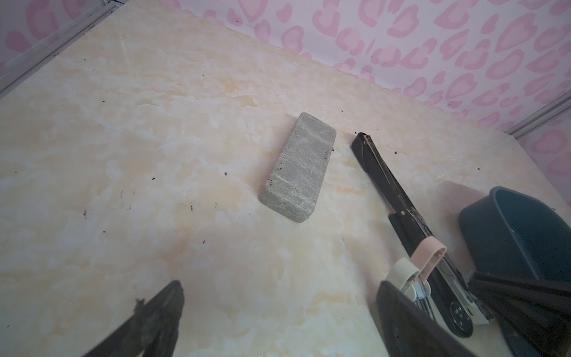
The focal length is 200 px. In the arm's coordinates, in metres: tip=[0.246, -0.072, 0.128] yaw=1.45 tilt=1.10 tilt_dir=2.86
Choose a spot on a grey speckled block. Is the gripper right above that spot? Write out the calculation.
Grey speckled block: pixel (290, 192)
Spot straight below the gripper: (237, 311)
Gap right in the picture ≈ 0.044 m
Gap up in the picture ≈ 0.109 m
Picture right, in the arm's axes = (cos(yaw), sin(yaw)) = (cos(1.45), sin(1.45)) = (0.121, 0.993)
Picture up, in the arm's axes = (-sin(yaw), cos(yaw)) = (-0.993, 0.121)
Move = gap right · picture right + gap up · picture up = 0.044 · (0.121, 0.993) + 0.109 · (-0.993, 0.121) = (-0.103, 0.057) m
Goal = tip + move = (0.246, -0.072) + (-0.103, 0.057) = (0.143, -0.015) m
Distance to move = √((-0.103)² + 0.057²) = 0.118 m
Lined up (within 0.02 m)? 0.118 ≥ 0.02, so no
